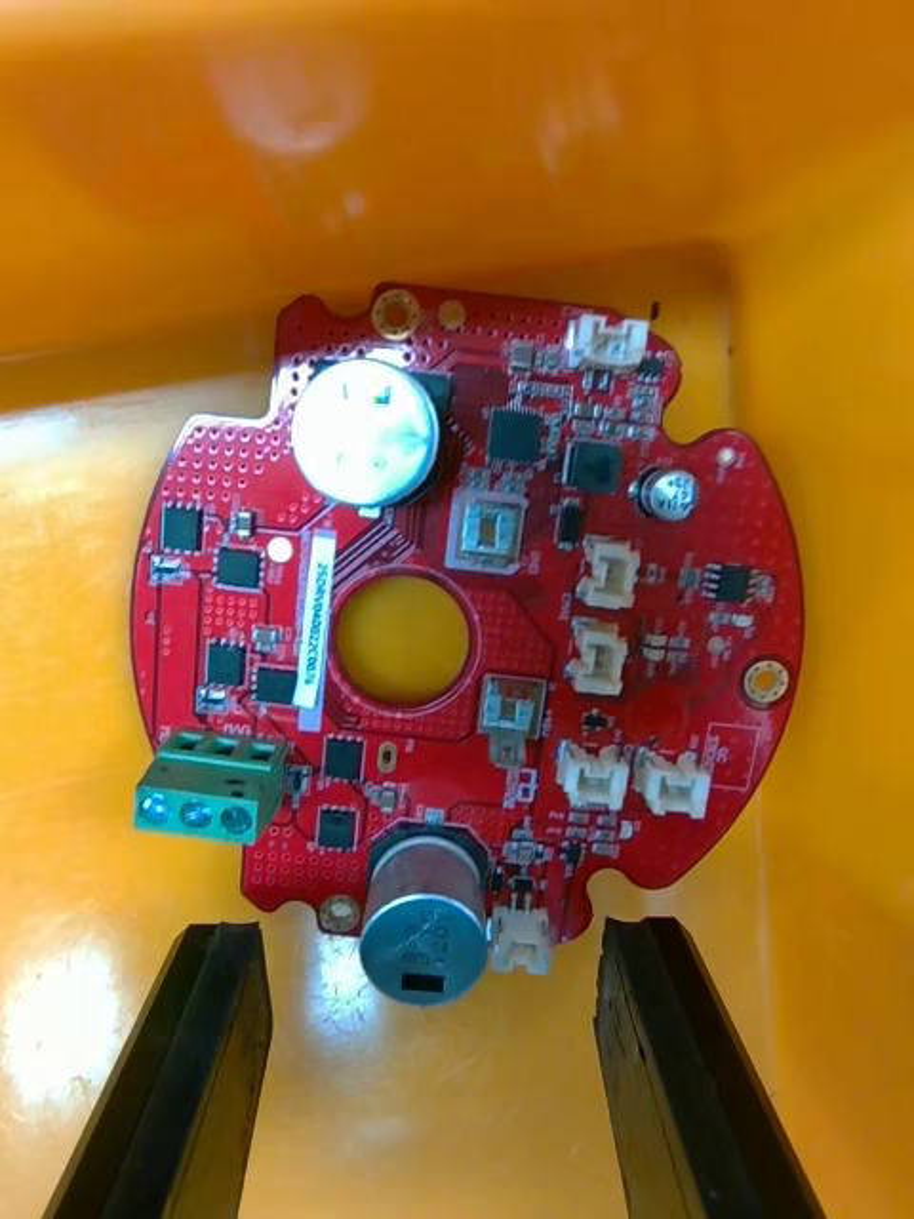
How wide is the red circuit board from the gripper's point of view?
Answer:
Roughly 81mm.
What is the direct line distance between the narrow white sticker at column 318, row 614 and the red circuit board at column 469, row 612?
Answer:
Roughly 20mm.
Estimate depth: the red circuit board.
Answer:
Roughly 101mm.
